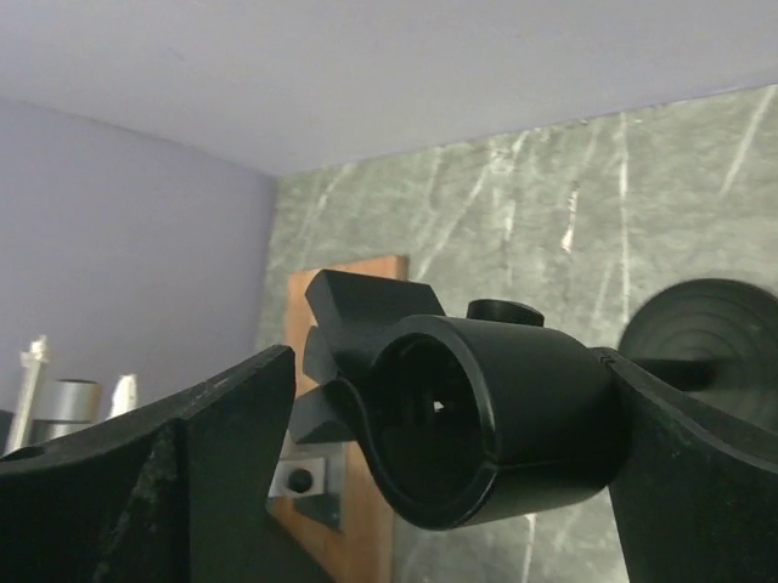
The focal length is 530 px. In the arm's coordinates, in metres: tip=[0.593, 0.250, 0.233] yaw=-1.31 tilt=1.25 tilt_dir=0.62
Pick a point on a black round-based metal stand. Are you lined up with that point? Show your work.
Black round-based metal stand: at (716, 337)
Spot straight below the gripper: (439, 355)
Offset right in the picture ≈ 0.002 m
Offset up in the picture ≈ 0.023 m
Picture right, in the arm's axes = (cos(yaw), sin(yaw)) = (cos(-1.31), sin(-1.31)) = (0.258, -0.966)
Picture up, in the arm's axes = (-sin(yaw), cos(yaw)) = (0.966, 0.258)
Move = offset right × picture right + offset up × picture up = 0.002 × (0.258, -0.966) + 0.023 × (0.966, 0.258) = (0.023, 0.004) m
Target = tip + move = (0.593, 0.250) + (0.023, 0.004) = (0.616, 0.254) m
Distance to move = √(0.023² + 0.004²) = 0.023 m
Lined up (within 0.02 m)? 0.023 ≥ 0.02, so no
